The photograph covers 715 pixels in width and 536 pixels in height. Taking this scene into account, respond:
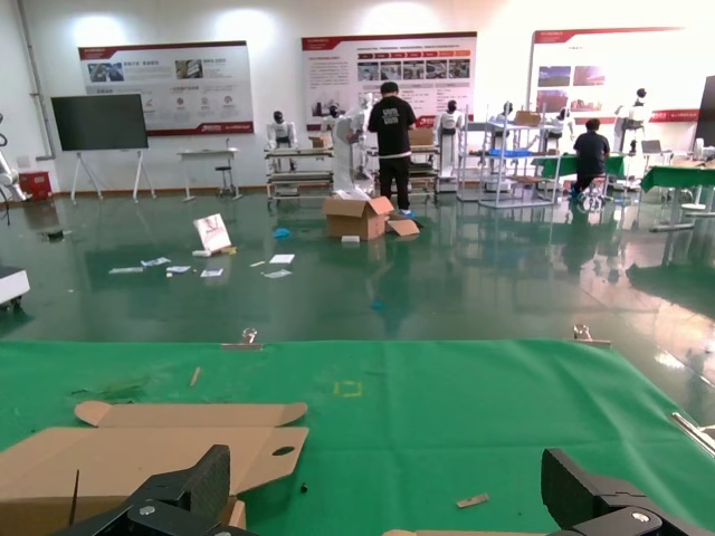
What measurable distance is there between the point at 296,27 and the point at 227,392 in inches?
292.87

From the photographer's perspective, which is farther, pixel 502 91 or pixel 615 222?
pixel 502 91

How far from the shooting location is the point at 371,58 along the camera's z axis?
706.7cm

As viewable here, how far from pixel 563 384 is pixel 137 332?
9.147 feet

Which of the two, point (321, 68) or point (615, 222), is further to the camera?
point (321, 68)

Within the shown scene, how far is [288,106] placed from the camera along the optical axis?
23.635 ft

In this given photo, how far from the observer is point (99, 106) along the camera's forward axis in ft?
21.85

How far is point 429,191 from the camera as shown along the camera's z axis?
7.31m

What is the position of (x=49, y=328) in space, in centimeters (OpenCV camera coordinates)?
(-202.9, 38.1, 283.2)

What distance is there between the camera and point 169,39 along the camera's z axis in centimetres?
670.6

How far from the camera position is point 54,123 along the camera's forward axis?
22.124ft

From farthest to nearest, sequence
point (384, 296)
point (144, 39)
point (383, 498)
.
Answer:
point (144, 39) → point (384, 296) → point (383, 498)

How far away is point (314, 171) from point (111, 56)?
3517 mm

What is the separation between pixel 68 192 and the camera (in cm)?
733.1

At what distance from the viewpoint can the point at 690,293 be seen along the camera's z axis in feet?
10.99

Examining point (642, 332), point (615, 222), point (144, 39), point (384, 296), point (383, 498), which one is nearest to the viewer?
point (383, 498)

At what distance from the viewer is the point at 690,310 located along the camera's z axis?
3.05 m

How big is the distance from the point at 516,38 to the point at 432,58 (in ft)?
4.34

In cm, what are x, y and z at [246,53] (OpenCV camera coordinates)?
(-178.0, -341.4, 681.4)

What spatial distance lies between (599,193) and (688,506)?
6.95m

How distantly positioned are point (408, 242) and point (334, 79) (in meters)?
3.78

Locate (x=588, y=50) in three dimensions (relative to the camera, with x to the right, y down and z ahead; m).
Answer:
(3.493, -3.369, 6.627)

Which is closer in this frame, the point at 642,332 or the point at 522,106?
the point at 642,332
